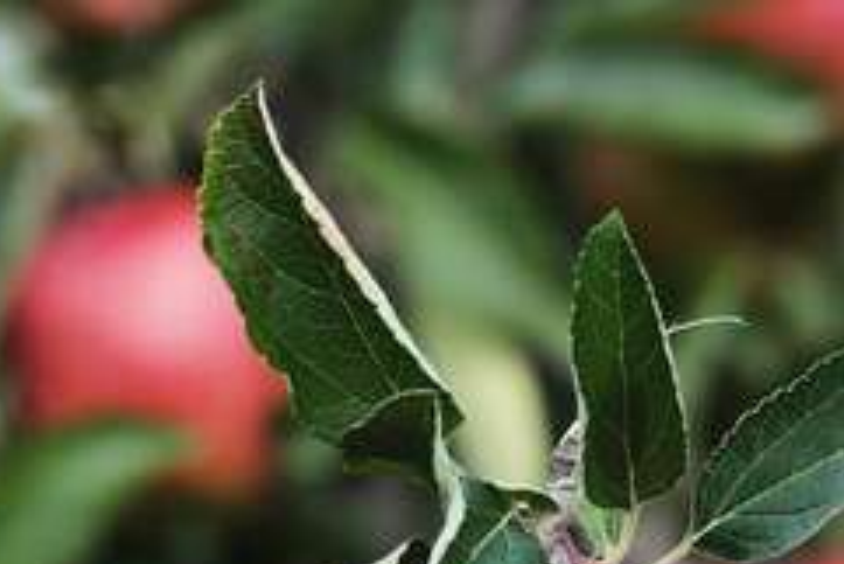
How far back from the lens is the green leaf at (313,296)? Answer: 0.927 metres.
